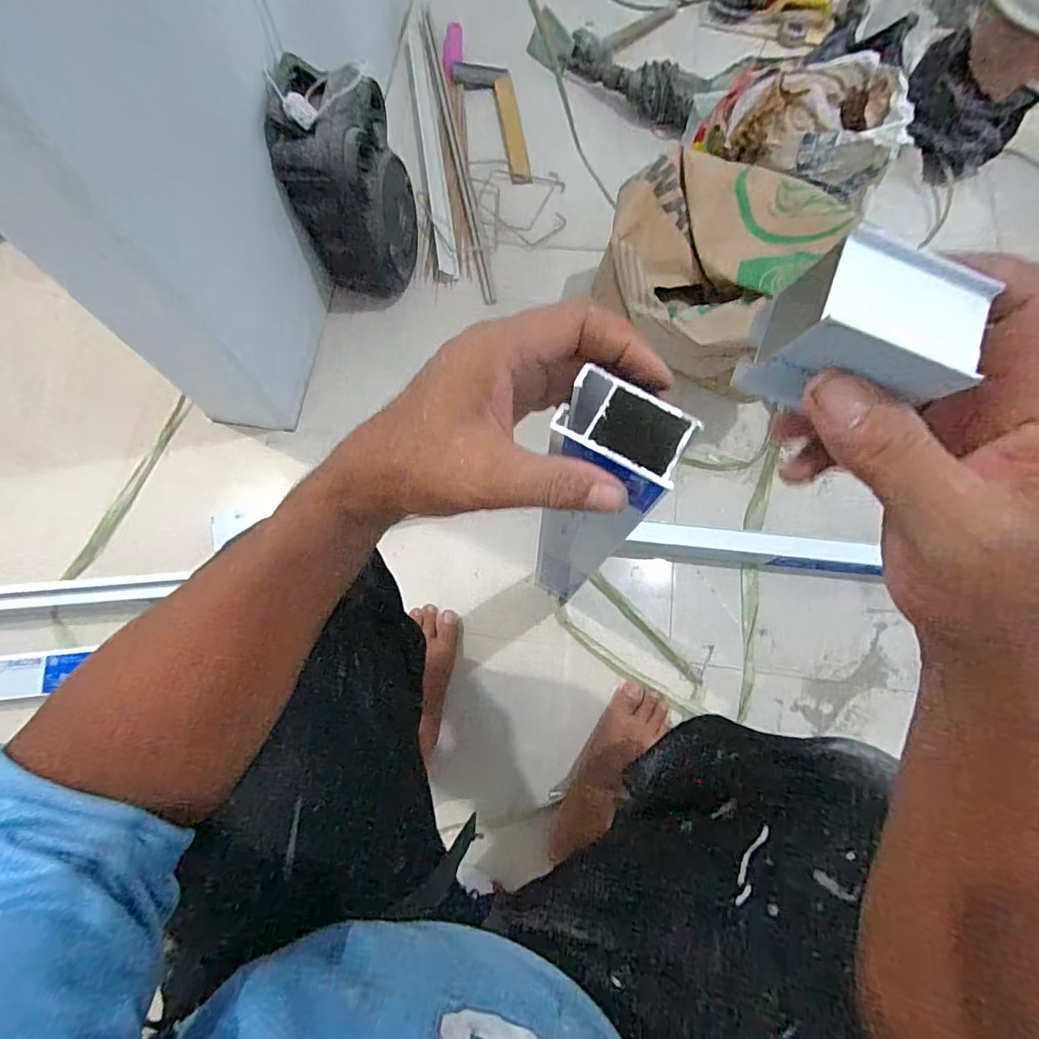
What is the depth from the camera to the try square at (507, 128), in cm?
103.7
